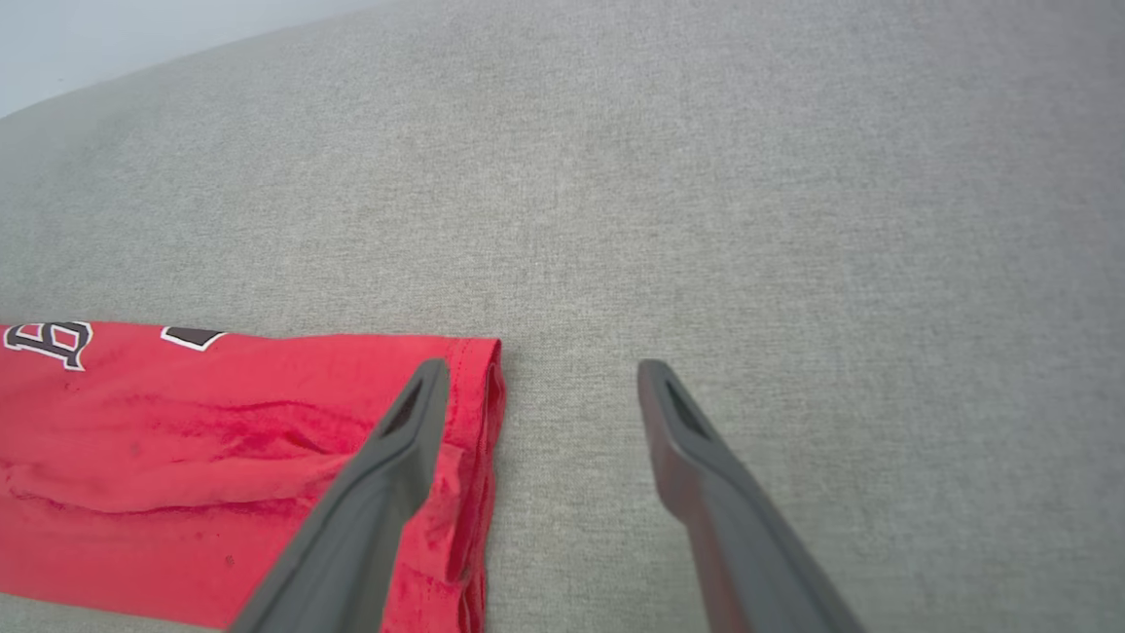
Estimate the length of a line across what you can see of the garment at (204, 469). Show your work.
Actual size ≈ 13.0 cm
Edge pixels: (198, 623), (210, 332)
Size in pixels = √((210 - 198)² + (623 - 332)²) = 291 px
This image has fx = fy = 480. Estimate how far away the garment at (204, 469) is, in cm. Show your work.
Depth = focal length × actual size / size in pixels = 480 × 13.0 / 291 = 21.4 cm
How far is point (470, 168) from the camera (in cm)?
25.5
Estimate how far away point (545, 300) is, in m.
0.21
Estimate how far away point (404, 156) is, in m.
0.27
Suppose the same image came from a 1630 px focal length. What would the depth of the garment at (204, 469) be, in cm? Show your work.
Depth = focal length × actual size / size in pixels = 1630 × 13.0 / 291 = 72.8 cm
